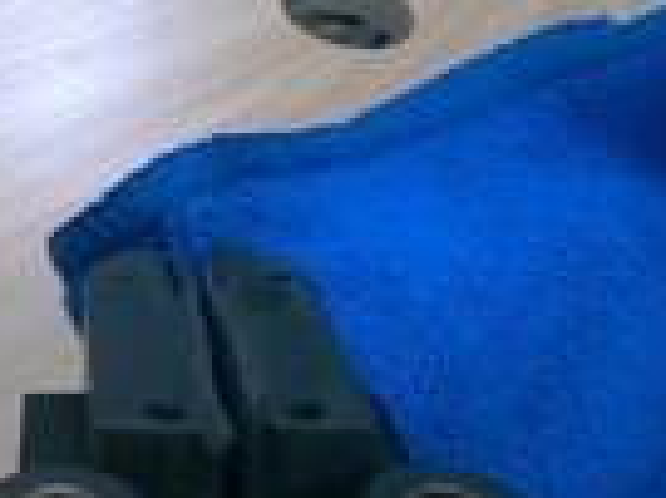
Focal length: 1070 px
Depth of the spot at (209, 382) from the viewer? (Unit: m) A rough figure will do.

0.08 m.

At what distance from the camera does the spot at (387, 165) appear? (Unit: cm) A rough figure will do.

14 cm.

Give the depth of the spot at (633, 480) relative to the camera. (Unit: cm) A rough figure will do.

14 cm.

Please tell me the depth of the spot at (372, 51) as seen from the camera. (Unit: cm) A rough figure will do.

39 cm.

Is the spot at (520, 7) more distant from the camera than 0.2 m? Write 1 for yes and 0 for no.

1

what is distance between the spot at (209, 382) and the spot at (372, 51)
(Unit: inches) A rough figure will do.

13 in.

